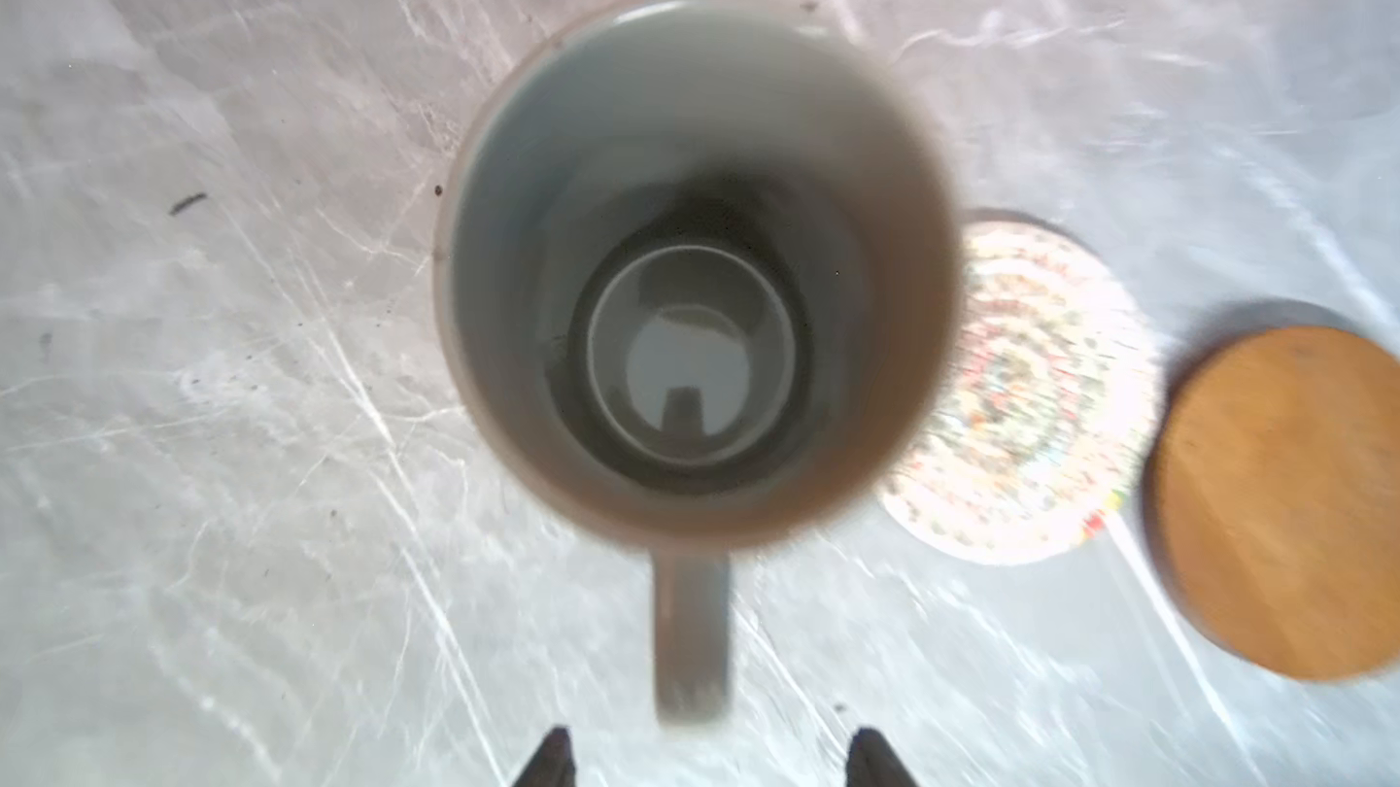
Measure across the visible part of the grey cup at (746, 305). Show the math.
True size ≈ 7.7 cm
Edge pixels: (504, 459), (947, 178)
Size in pixels = √((947 - 504)² + (459 - 178)²) = 525 px
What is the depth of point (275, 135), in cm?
21.3
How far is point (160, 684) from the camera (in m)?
0.202
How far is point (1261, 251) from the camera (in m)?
0.232
